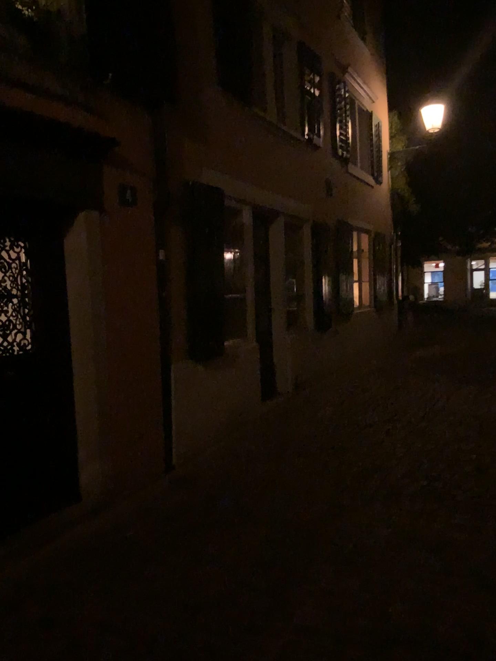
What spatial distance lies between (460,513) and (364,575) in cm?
94

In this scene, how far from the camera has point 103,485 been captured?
3799 millimetres

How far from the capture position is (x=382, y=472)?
165 inches

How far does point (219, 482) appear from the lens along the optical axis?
4117mm

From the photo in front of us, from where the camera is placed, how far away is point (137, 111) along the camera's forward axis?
4.15 meters

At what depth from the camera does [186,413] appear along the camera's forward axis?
15.4 feet

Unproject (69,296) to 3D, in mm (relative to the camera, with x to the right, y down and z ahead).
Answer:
(-1180, -175, 3676)

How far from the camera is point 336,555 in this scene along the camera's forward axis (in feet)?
9.93

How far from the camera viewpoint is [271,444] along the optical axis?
194 inches

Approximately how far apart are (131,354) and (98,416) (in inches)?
21.4

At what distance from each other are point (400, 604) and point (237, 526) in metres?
1.17

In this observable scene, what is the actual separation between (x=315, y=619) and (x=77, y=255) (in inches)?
101

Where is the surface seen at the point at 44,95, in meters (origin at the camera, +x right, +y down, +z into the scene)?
(-1.21, -1.36, 3.29)

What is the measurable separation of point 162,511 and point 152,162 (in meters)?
2.58

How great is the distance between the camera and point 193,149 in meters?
4.83

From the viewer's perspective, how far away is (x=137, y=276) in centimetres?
413

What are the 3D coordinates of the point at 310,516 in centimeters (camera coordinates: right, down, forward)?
(40, 123, 352)
